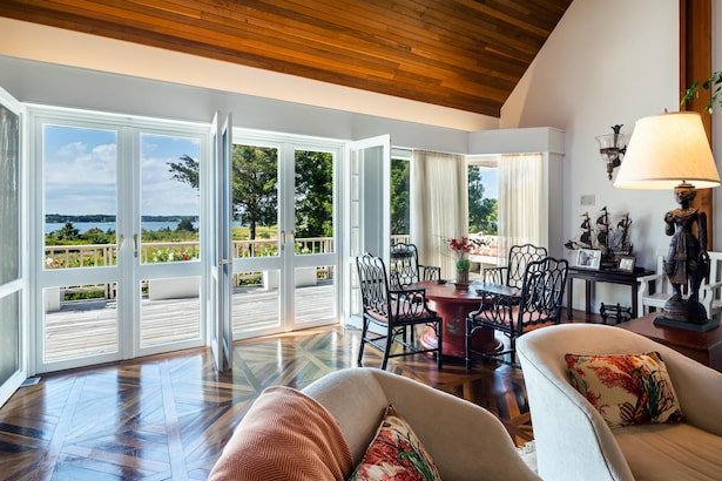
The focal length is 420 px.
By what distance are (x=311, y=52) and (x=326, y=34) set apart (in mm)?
245

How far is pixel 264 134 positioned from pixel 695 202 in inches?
182

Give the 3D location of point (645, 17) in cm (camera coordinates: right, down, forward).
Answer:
(338, -266, 504)

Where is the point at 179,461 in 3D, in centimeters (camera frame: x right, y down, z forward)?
(-98, 119, 225)

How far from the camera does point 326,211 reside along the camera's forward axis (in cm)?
506

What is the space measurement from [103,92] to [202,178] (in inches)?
43.1

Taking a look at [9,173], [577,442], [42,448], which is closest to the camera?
[577,442]

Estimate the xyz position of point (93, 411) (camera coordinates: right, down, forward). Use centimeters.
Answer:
(-181, 115, 283)

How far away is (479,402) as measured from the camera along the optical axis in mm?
2952

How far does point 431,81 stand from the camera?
5.56 m

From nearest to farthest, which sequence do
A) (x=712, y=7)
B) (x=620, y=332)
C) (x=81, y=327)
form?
(x=620, y=332), (x=81, y=327), (x=712, y=7)

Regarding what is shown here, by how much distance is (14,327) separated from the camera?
3.22 m

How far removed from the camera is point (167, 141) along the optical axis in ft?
13.3

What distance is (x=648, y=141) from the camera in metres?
2.07

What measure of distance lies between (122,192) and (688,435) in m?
4.24

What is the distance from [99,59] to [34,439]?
2966 mm

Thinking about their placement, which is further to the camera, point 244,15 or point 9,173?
point 244,15

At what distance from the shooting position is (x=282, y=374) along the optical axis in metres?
3.51

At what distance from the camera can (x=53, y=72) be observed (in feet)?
10.9

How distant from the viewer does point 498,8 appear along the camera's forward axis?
5097 mm

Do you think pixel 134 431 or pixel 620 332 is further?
pixel 134 431

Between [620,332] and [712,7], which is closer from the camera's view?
[620,332]

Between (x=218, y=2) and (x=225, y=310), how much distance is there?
2.72 meters
